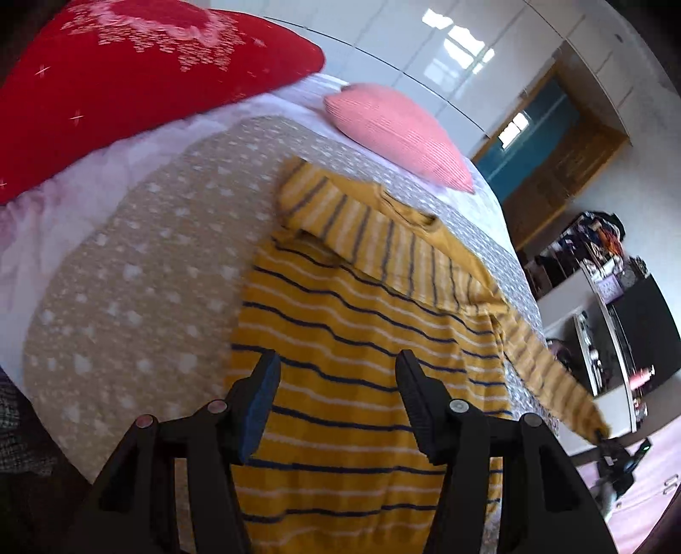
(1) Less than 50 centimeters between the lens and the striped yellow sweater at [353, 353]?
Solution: Yes
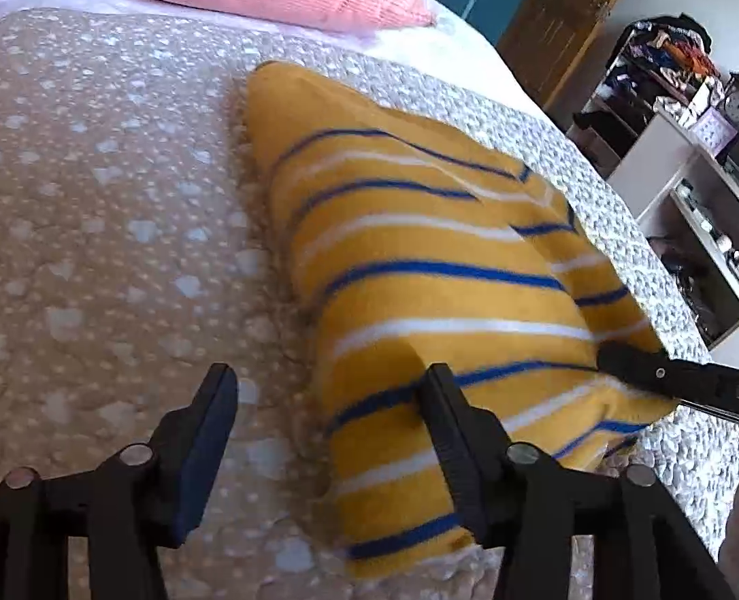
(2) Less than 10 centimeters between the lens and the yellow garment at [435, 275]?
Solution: No
